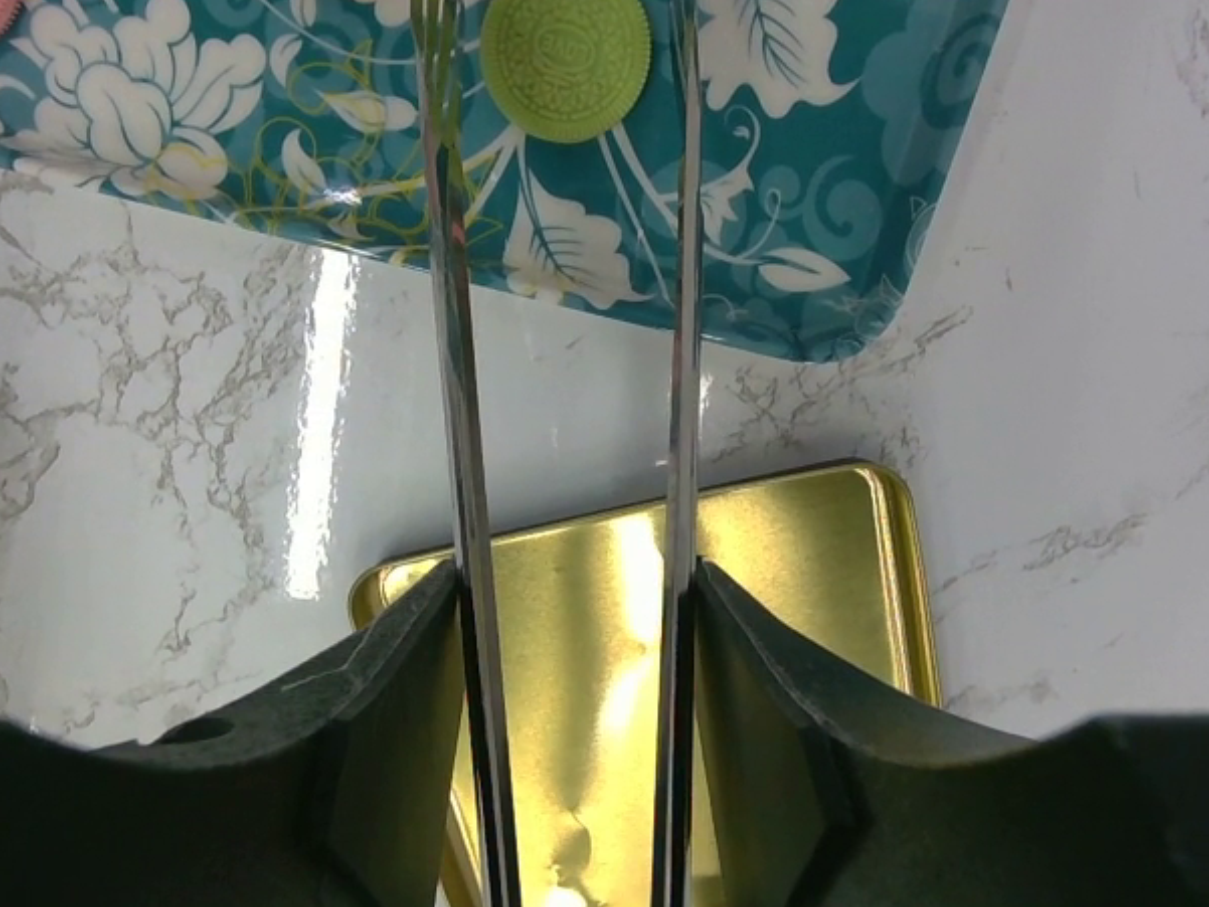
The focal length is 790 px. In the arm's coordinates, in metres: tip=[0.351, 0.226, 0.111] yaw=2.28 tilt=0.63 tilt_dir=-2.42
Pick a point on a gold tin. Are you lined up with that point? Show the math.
Gold tin: pixel (819, 539)
Going straight down, the gripper lands at: (580, 462)
Offset right in the picture ≈ 0.076 m
Offset up in the picture ≈ -0.025 m
Picture right, in the arm's axes = (cos(yaw), sin(yaw)) = (cos(2.28), sin(2.28)) = (-0.651, 0.759)
Picture up, in the arm's axes = (-sin(yaw), cos(yaw)) = (-0.759, -0.651)
Move = offset right * picture right + offset up * picture up = 0.076 * (-0.651, 0.759) + (-0.025) * (-0.759, -0.651) = (-0.031, 0.074) m
Target = tip + move = (0.351, 0.226) + (-0.031, 0.074) = (0.320, 0.300) m
Distance to move = sqrt((-0.031)^2 + 0.074^2) = 0.080 m
Lined up (within 0.02 m)? 0.080 >= 0.02, so no
